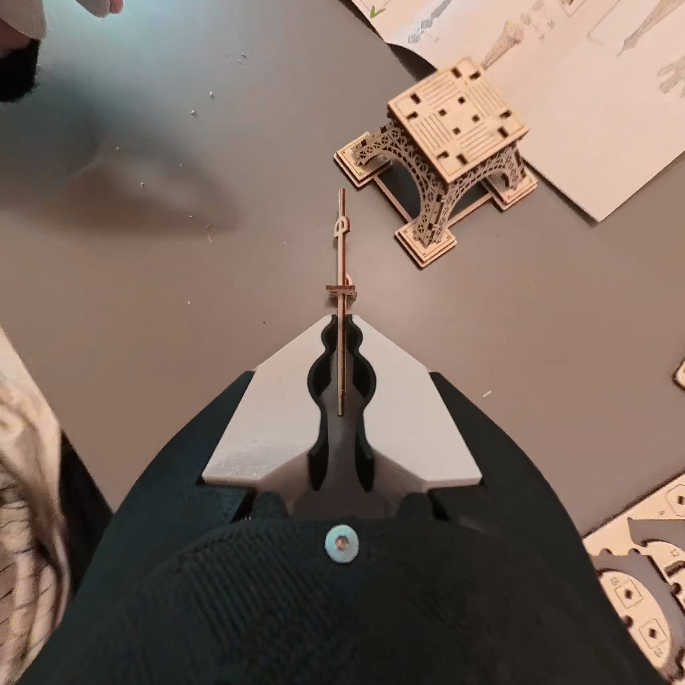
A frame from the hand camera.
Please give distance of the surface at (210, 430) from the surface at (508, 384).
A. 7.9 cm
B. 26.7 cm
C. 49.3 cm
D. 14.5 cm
D.
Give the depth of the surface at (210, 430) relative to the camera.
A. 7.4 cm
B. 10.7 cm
A.
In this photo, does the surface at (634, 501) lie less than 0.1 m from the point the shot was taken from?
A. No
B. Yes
A.
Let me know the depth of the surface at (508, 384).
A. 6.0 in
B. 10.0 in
A.
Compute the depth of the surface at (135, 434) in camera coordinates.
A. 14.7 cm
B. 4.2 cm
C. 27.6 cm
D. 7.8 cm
A.
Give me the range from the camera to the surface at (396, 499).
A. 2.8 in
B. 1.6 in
A.
